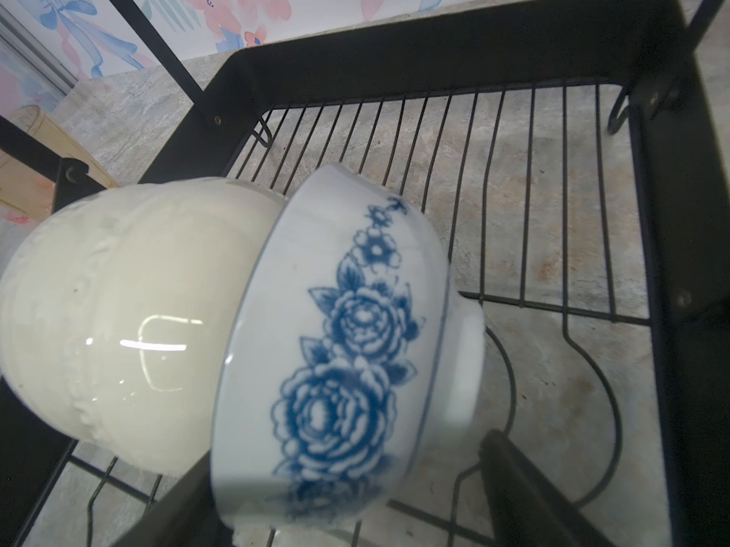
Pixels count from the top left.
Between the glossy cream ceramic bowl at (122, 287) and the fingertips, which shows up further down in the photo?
The fingertips
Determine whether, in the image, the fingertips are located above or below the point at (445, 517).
Above
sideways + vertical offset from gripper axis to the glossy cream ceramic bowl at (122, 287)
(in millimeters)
Left: 65 millimeters, then up: 45 millimeters
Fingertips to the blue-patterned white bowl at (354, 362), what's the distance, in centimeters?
4.3 centimeters
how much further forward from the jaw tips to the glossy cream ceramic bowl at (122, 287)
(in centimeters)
1.4 centimeters
